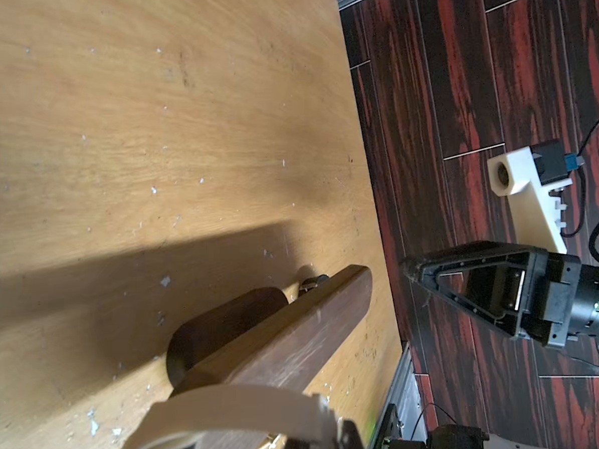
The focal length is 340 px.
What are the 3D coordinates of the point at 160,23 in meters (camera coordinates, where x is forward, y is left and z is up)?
(0.270, 0.104, 0.142)

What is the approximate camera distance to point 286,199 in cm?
39.3

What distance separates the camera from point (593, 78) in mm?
569

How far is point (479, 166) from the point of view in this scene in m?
0.658

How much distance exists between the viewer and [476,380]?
0.704m

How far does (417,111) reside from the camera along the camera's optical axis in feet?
2.289

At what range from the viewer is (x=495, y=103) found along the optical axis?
63.6 centimetres

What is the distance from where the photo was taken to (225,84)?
32.8 centimetres

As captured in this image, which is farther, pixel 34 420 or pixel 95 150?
pixel 95 150

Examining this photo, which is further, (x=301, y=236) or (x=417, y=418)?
(x=417, y=418)

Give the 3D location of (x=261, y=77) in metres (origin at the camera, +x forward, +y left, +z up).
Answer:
(0.391, 0.041, 0.153)

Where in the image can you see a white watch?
(219,410)

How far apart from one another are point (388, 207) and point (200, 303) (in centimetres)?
57.1

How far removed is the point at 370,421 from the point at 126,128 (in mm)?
491

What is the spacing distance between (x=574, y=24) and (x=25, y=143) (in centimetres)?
77.9

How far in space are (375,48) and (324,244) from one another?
0.468 meters

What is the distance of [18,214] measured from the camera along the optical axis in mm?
166

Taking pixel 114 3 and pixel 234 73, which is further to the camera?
pixel 234 73
